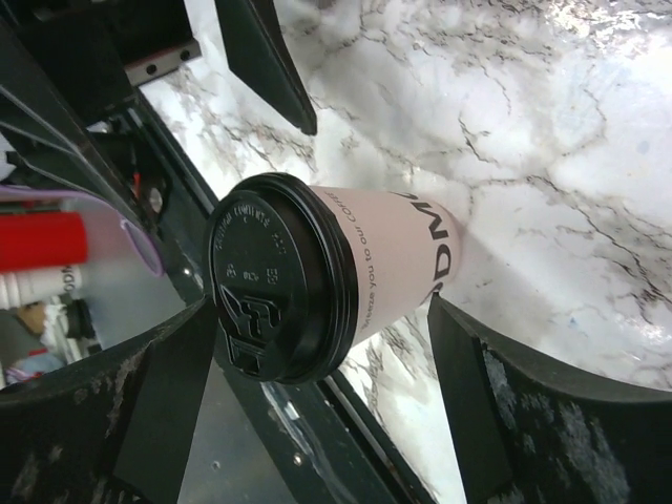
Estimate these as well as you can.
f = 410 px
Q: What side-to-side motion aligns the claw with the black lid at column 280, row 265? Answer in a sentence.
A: Centering the tool tip on the black lid at column 280, row 265 calls for a sideways translation of 15 millimetres to the left.
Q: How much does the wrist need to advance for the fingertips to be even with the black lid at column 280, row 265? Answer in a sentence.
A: Only counting the approach direction, the black lid at column 280, row 265 is forward of the fingertip plane by 13 millimetres.
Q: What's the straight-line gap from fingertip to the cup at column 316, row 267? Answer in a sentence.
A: Distance from the claw tips to the cup at column 316, row 267 is estimated at 16 millimetres.
